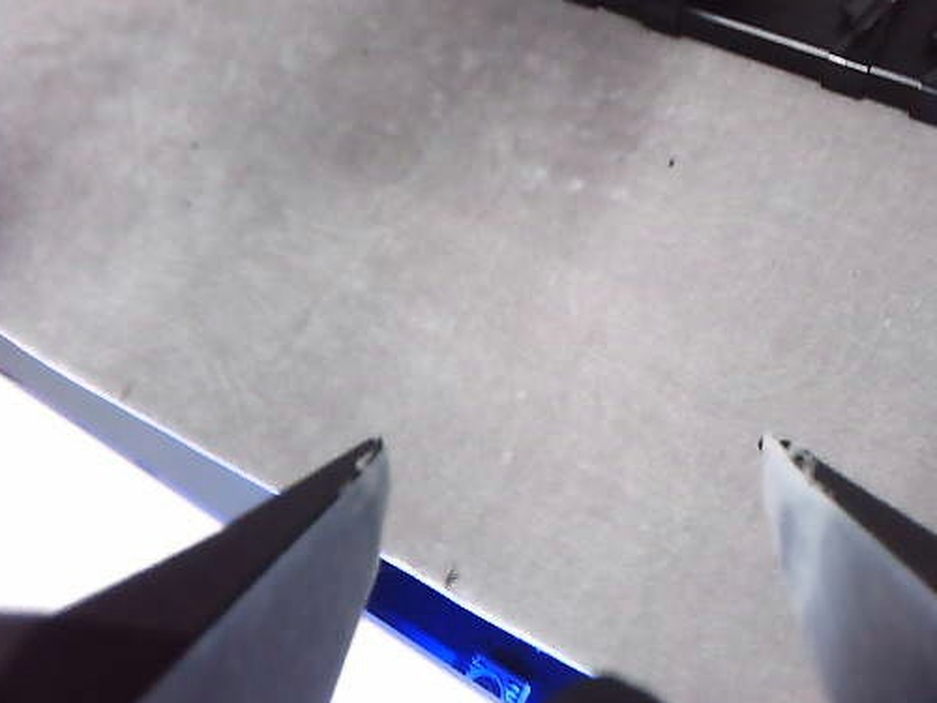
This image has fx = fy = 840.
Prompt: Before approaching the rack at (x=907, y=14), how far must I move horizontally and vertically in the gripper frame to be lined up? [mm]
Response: Go 176 mm right and 49 mm up.

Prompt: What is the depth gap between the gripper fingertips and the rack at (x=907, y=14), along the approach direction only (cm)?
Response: Estimated 38.1 cm.

